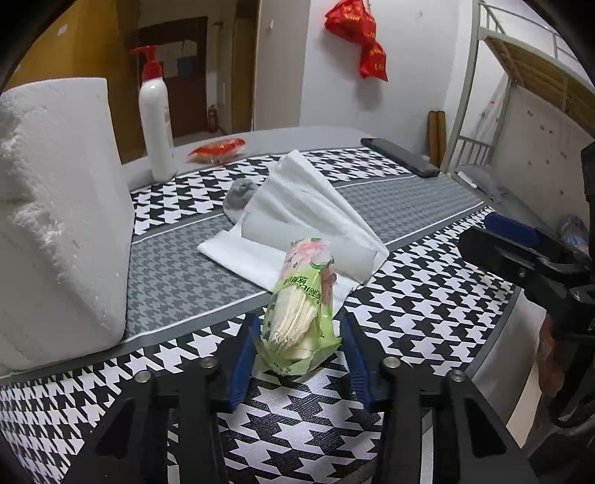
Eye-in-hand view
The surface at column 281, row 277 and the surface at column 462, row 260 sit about 0.19 meters from each other.
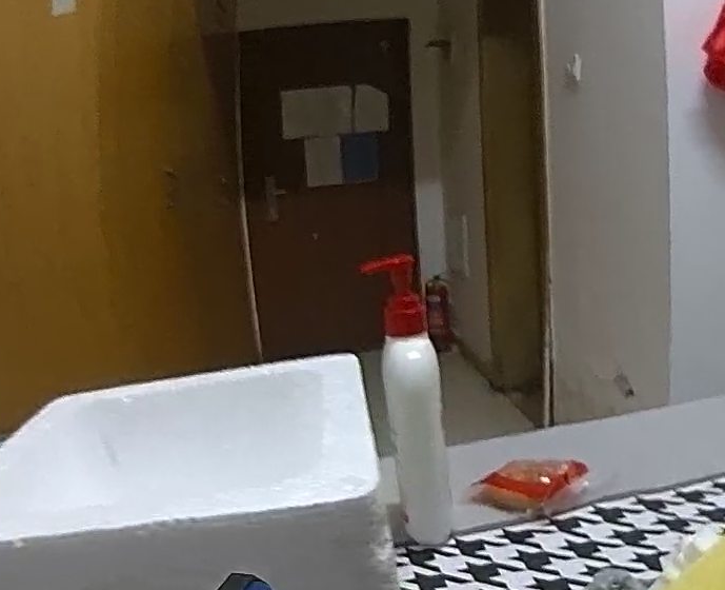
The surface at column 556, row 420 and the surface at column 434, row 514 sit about 2.02 meters from each other.
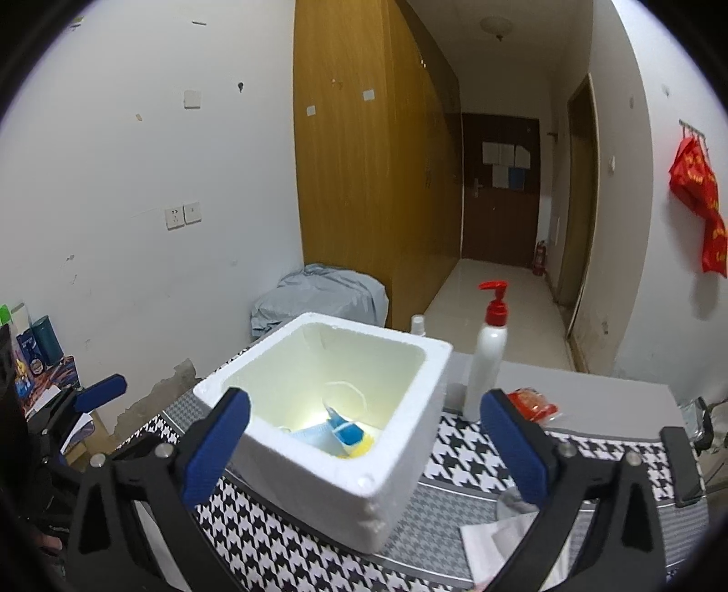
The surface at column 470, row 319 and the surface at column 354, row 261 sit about 1.16 meters from each other.
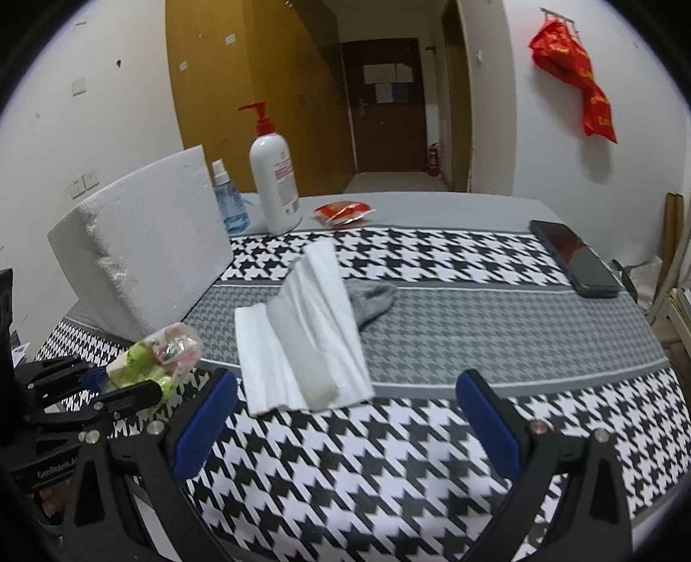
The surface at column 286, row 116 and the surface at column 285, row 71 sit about 0.36 meters from each other.
